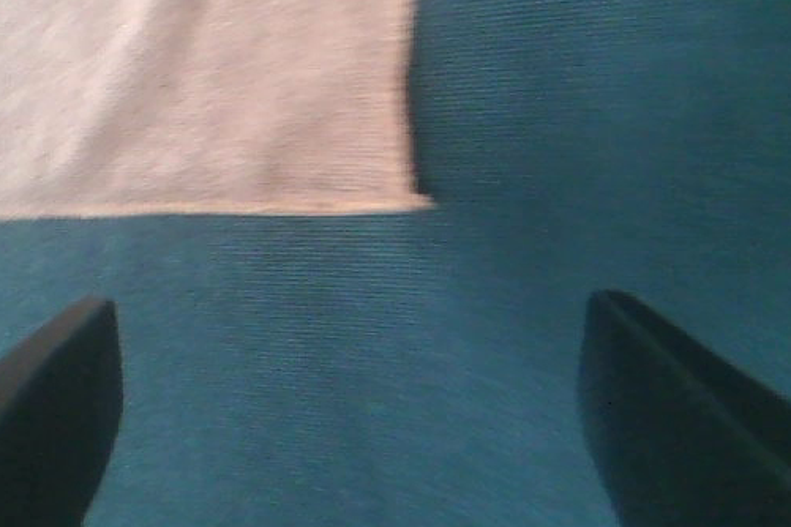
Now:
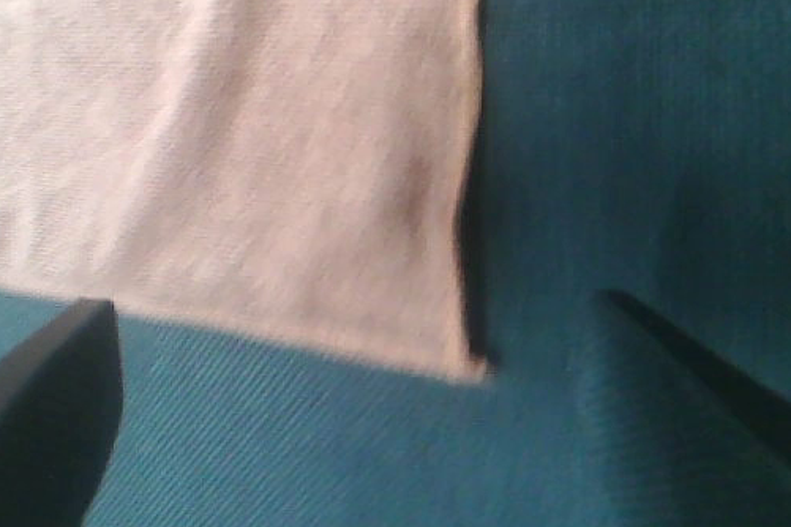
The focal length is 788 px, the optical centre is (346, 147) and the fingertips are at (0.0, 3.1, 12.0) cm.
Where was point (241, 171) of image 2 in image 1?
[203, 71]
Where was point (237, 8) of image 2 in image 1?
out of view
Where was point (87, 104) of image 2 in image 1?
[42, 30]
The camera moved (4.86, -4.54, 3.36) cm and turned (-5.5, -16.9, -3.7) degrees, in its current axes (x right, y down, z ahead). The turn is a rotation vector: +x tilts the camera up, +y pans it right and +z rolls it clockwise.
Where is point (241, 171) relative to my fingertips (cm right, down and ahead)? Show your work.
In image 1: (203, 71)
Lens distortion: small
Corrected for the turn = (203, 71) rotated by (5.5, 16.9, 3.7) degrees = (445, -7)
Parallax in x = 445 - 241 = 204 px
Pixels from centre = 445 - 346 = 99 px
Depth = (focal length * move right - pixels from centre * move ahead) / parallax = (788 * 4.86 - 99 * 3.36) / 204 = (3829.68 - 332.64) / 204 = 3497.04 / 204 = 17.1 cm
Right of the camera = (x - centre x) * depth / focal length = (241 - 346) * 17.1 / 788 = -2.3 cm
Down from the camera = (y - centre y) * depth / focal length = (171 - 147) * 17.1 / 788 = 0.5 cm
Offset = (right, down, depth) - fingertips = (-2.3, 0.5, 17.1) - (0.0, 3.1, 12.0) = (-2.3, -2.6, 5.1) cm
If I closed now, would that point be between the fingertips? no
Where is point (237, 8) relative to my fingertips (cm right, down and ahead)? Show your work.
In image 1: out of view, so can't triangulate
Depth by eye: about 16.4 cm
Right of the camera = (x - centre x) * depth / focal length = (237 - 346) * 16.4 / 788 = -2.3 cm
Down from the camera = (y - centre y) * depth / focal length = (8 - 147) * 16.4 / 788 = -2.9 cm
Offset = (right, down, depth) - fingertips = (-2.3, -2.9, 16.4) - (0.0, 3.1, 12.0) = (-2.3, -6.0, 4.4) cm
If I closed now, would that point be between the fingertips? no
